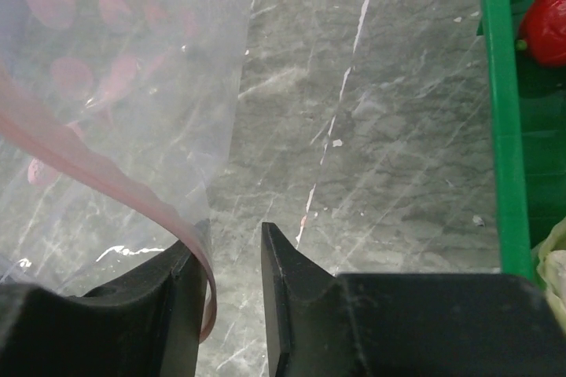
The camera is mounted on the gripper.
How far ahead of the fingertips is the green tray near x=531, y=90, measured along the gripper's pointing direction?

0.108m

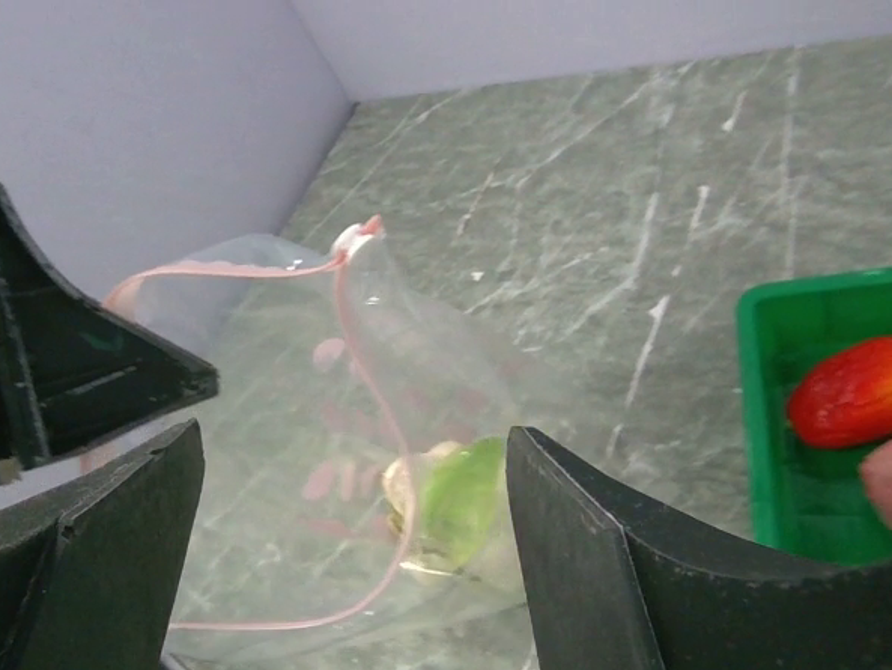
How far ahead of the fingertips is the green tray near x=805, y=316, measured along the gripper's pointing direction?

0.204m

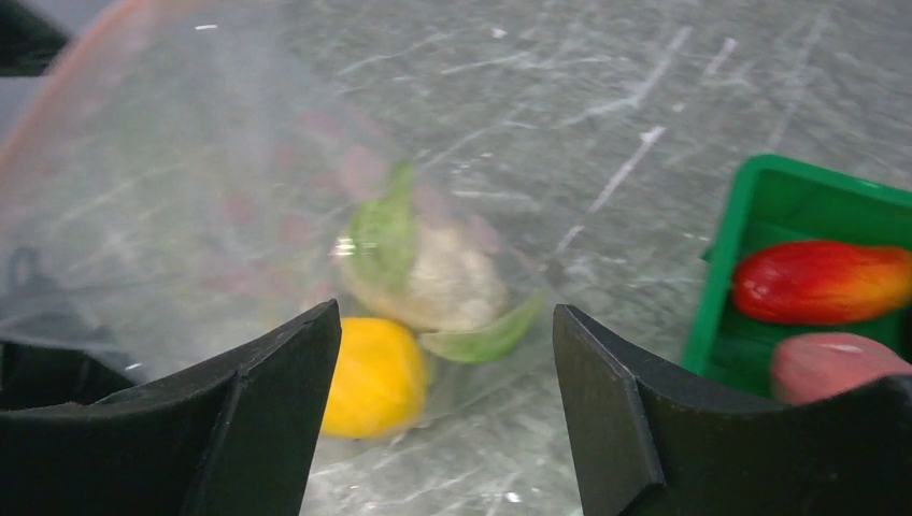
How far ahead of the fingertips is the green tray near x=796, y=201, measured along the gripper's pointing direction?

0.148m

